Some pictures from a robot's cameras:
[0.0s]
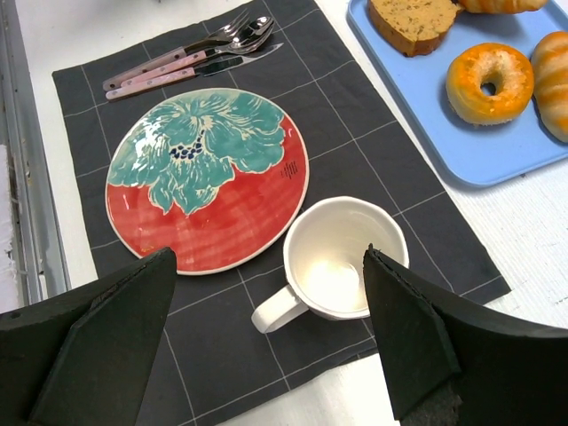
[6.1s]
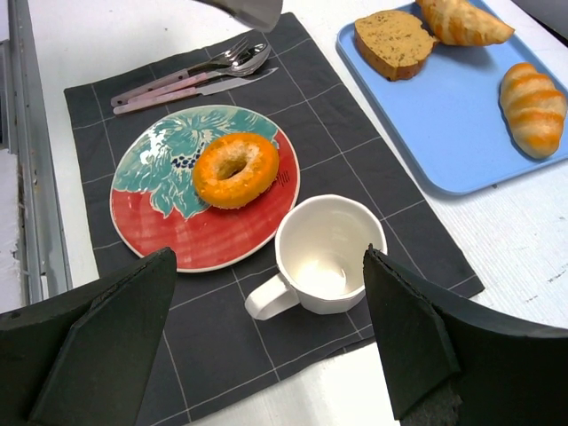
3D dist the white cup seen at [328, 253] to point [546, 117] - 0.292 m
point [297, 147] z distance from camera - 0.433 m
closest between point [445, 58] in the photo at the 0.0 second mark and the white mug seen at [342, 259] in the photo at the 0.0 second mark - the white mug seen at [342, 259] in the photo at the 0.0 second mark
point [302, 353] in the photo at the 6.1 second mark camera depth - 0.328 m
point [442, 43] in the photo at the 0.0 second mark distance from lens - 0.421 m
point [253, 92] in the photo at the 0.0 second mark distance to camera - 0.426 m
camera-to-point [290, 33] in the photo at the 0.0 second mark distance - 0.452 m
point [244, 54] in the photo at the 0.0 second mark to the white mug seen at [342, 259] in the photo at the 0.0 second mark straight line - 0.300 m
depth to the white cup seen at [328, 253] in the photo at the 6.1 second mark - 0.335 m
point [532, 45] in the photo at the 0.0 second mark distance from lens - 0.408 m
